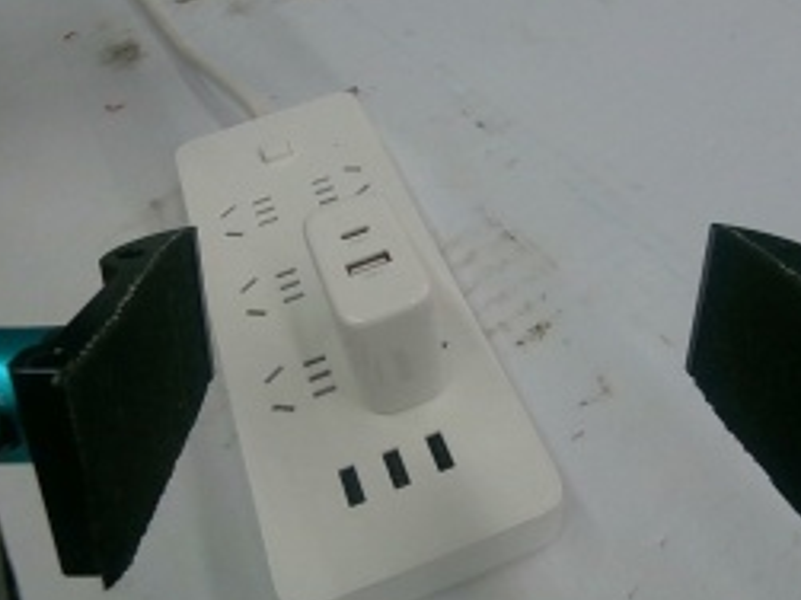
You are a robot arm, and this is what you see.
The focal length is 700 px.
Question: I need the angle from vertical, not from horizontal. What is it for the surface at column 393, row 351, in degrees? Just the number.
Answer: 3

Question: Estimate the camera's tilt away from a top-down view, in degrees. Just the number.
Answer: 38

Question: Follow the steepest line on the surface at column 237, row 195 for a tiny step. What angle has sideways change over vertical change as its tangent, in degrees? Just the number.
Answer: 89

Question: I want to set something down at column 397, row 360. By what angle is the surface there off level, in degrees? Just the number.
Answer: 86

